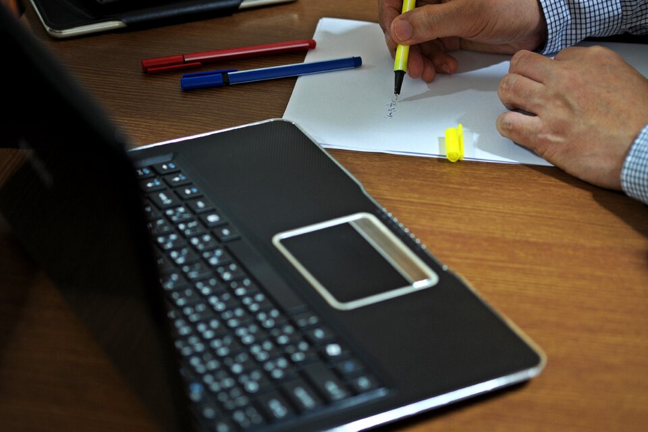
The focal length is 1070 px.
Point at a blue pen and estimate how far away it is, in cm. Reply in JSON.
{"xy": [262, 73], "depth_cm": 88.1}
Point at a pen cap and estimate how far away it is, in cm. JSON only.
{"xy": [205, 79], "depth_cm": 87.4}
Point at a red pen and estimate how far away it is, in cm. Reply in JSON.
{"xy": [221, 55], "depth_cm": 90.5}
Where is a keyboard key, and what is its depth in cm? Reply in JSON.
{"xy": [326, 382], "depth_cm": 61.8}
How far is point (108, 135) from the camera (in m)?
0.520
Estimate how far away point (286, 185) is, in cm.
74.5
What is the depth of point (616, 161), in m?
0.772
